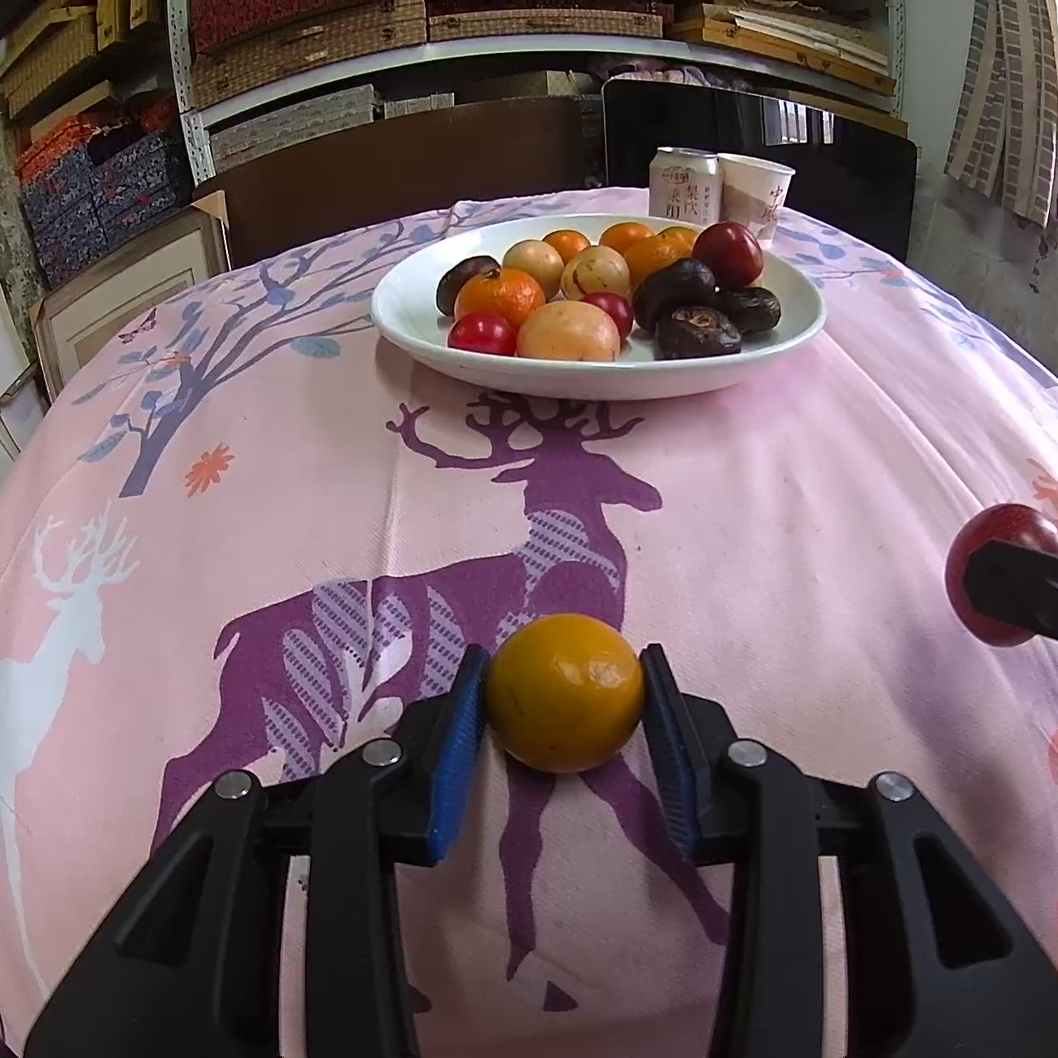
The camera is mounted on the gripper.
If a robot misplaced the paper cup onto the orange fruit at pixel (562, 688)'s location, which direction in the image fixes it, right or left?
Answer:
Right
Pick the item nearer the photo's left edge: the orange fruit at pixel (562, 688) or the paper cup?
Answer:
The orange fruit
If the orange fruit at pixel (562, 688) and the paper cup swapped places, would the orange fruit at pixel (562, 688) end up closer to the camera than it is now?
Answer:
No
